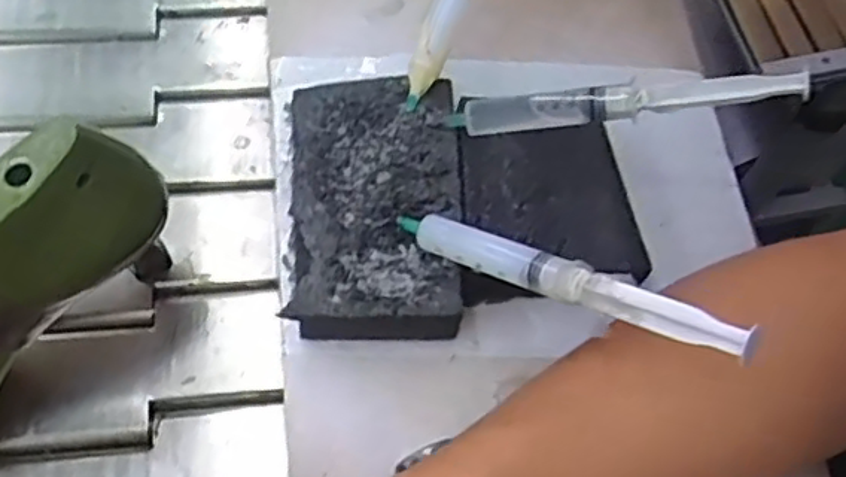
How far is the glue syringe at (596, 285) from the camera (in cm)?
33.9
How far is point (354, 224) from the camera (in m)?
0.390
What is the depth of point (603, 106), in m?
0.379
